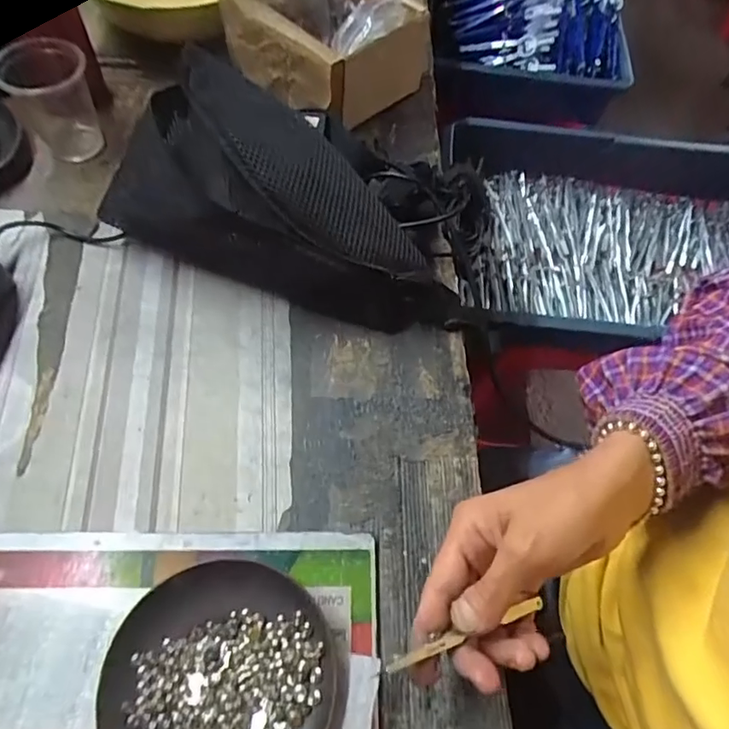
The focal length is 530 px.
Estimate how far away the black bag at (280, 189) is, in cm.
40.2
